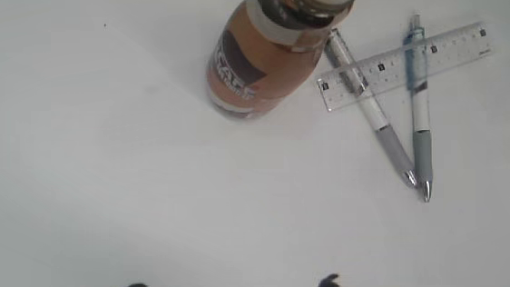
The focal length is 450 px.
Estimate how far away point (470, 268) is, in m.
0.36
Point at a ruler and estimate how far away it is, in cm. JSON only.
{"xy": [459, 46], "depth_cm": 37.4}
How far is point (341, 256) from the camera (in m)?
0.34
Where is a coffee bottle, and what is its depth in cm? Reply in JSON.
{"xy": [272, 42], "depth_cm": 22.5}
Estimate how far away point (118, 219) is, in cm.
30.9
